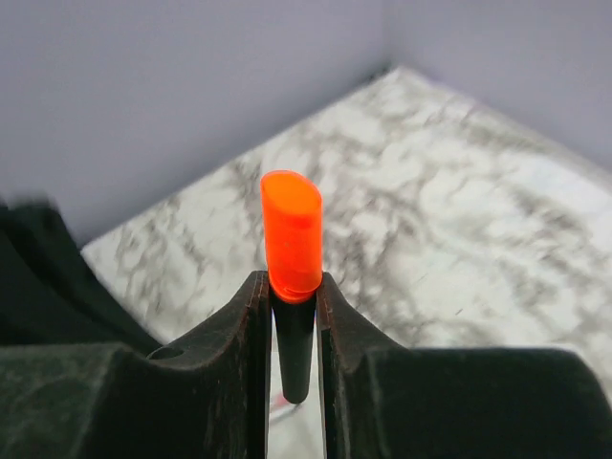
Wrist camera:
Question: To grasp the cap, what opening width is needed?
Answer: 17 mm

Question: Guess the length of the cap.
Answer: 43 mm

